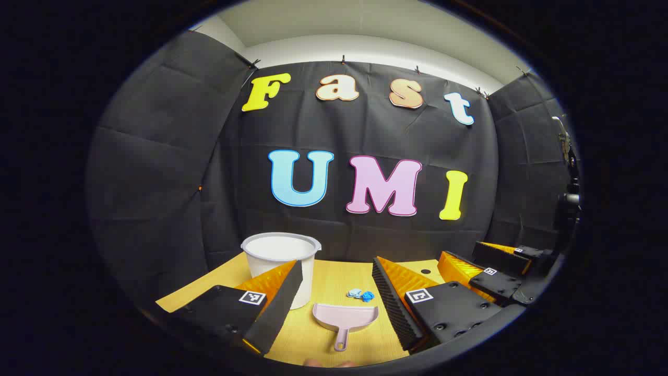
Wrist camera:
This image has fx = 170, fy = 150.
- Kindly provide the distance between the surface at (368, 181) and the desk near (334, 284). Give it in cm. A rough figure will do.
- 54 centimetres
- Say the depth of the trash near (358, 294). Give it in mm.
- 514 millimetres
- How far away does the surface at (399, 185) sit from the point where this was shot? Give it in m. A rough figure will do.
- 0.77 metres
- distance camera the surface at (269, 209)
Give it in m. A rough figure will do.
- 0.80 metres
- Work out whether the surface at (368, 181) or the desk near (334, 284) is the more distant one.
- the surface at (368, 181)
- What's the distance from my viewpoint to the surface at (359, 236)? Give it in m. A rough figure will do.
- 0.77 metres
